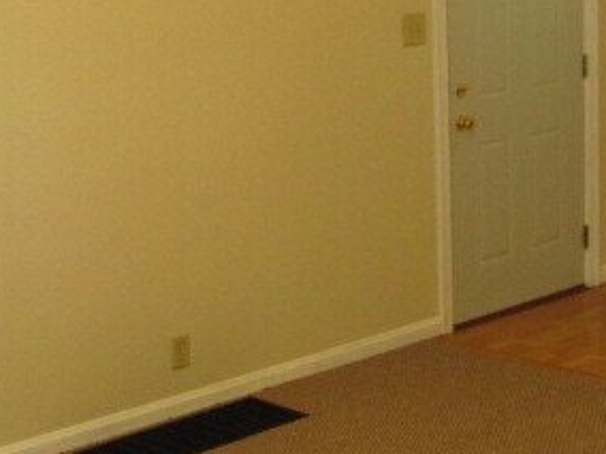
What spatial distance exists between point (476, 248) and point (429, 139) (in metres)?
0.57

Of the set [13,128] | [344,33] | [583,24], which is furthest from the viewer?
[583,24]

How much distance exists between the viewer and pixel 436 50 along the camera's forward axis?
5578mm

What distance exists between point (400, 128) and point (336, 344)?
88cm

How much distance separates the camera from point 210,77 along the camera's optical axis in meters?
4.86

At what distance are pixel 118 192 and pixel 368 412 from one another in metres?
1.16

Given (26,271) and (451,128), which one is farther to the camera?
(451,128)

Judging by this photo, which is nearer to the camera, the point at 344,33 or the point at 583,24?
the point at 344,33

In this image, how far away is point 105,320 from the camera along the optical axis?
4711 millimetres

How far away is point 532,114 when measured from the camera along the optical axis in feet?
19.9

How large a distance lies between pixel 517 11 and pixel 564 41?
365 mm

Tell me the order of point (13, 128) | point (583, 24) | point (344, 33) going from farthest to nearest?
point (583, 24), point (344, 33), point (13, 128)

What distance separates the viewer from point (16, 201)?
14.5 ft

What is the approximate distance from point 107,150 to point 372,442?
130cm

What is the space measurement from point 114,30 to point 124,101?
0.77ft

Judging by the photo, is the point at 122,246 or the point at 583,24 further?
the point at 583,24

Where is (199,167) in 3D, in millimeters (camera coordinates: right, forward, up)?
(-358, 4874, 207)

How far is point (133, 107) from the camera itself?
4662 millimetres

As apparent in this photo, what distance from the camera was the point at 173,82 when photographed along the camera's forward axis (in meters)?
4.76

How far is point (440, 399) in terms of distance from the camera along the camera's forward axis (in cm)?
502

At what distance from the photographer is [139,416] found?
484 centimetres

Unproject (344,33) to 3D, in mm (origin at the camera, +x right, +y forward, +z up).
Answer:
(156, 5242, 728)

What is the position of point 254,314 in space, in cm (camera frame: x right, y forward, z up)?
(-17, 513, -32)
